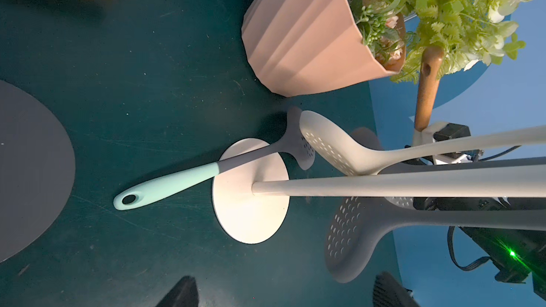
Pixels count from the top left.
1. For the hand to aim right at the pink ribbed flowerpot located at <300, 24>, up or down according to its camera?
up
2. What is the forward (approach-axis) distance from the jaw tips to the pink ribbed flowerpot located at <300, 24>? No need to be exact. Spell it out.
twenty-four centimetres
3. Left of the end effector or right of it, where's the pink ribbed flowerpot located at <300, 24>?
right
